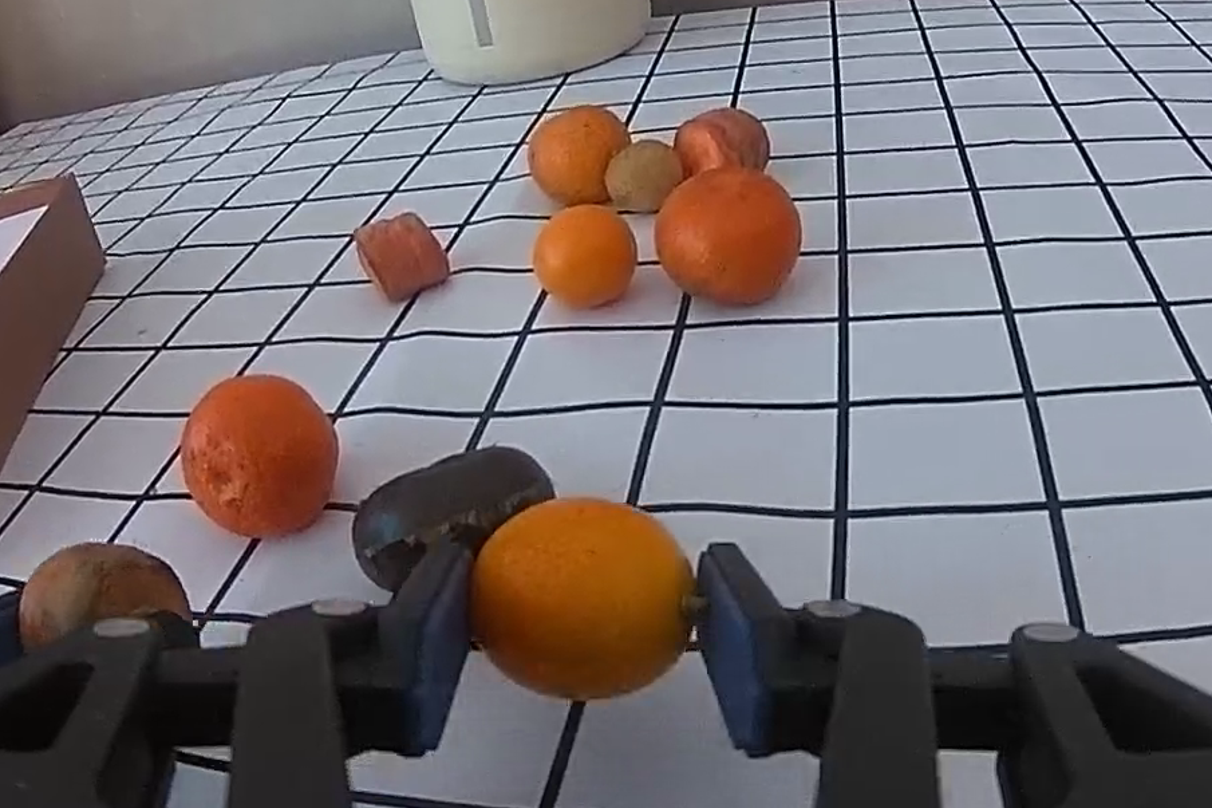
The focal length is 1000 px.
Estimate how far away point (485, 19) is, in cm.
49.4
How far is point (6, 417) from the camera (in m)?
0.29
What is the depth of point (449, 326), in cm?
31.0
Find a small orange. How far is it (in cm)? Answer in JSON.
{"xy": [577, 590], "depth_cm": 12.2}
